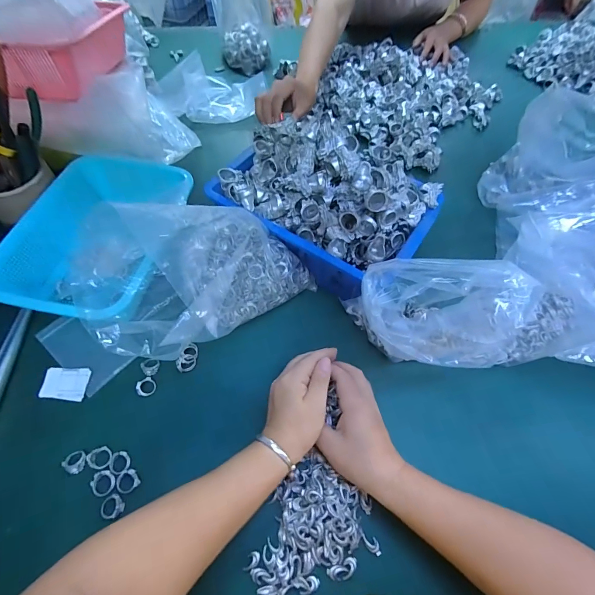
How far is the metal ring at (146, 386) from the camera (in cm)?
41.2
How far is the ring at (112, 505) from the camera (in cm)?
34.8
